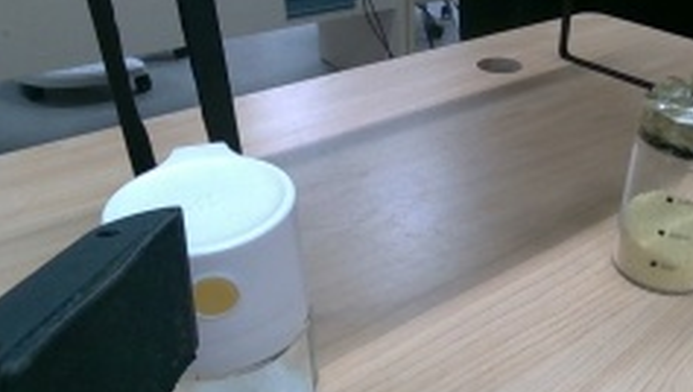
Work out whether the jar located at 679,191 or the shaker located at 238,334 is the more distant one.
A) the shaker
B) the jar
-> B
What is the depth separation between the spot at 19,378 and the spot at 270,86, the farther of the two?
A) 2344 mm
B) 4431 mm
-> A
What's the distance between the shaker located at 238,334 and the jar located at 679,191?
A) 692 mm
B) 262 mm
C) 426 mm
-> B
